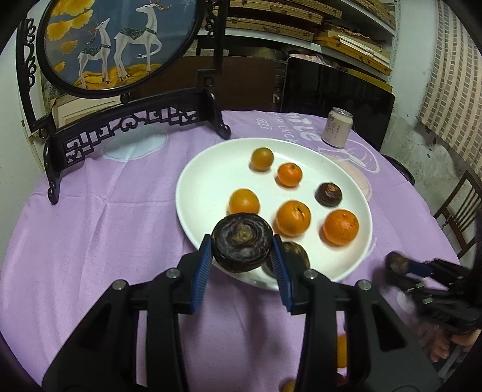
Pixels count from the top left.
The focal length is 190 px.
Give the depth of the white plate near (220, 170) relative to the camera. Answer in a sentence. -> From the lens, the white plate near (220, 170) is about 27.5 cm away.
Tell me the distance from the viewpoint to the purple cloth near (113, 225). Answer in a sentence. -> Relative to the camera, the purple cloth near (113, 225) sits at a depth of 19.2 cm.
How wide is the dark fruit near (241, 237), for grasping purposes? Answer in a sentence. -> From the image, the width of the dark fruit near (241, 237) is estimated at 3.7 cm.
